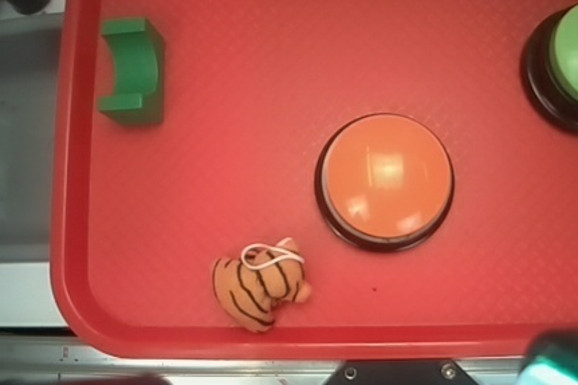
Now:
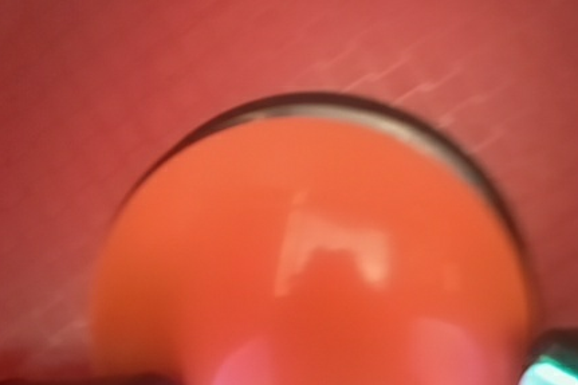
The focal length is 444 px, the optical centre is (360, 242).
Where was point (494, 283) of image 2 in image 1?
[433, 150]
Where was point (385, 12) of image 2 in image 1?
[383, 87]
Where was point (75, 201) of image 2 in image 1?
[289, 171]
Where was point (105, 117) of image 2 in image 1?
[295, 140]
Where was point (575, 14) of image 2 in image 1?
[444, 73]
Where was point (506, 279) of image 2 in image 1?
[436, 148]
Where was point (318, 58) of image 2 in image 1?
[364, 106]
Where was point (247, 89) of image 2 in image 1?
[343, 121]
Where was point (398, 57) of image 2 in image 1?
[390, 100]
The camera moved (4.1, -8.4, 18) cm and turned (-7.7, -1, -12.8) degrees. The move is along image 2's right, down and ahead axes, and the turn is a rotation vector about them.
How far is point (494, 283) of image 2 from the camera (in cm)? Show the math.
Same point in image 1: (433, 150)
Lens distortion: small
Corrected for the turn = (433, 150) rotated by (7.7, 1, 12.8) degrees = (470, 106)
Disparity in y = 106 - 283 = -177 px
Pixels from centre = 106 - 242 = -136 px
Depth = (focal length * move down - pixels from centre * move ahead) / disparity = (444 * (-8.4) - (-136) * 18) / (-177) = (-3729.6 - (-2448)) / (-177) = -1281.6 / (-177) = 7.2 cm
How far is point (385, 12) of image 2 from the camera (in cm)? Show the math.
Same point in image 1: (383, 87)
Lens distortion: small
Corrected for the turn = (383, 87) rotated by (7.7, 1, 12.8) degrees = (435, 27)
Disparity in x = 435 - 385 = 50 px
Pixels from centre = 435 - 360 = 75 px
Depth = (focal length * move right - pixels from centre * move ahead) / disparity = (444 * 4.1 - 75 * 18) / 50 = (1820.4 - 1350) / 50 = 470.4 / 50 = 9.4 cm
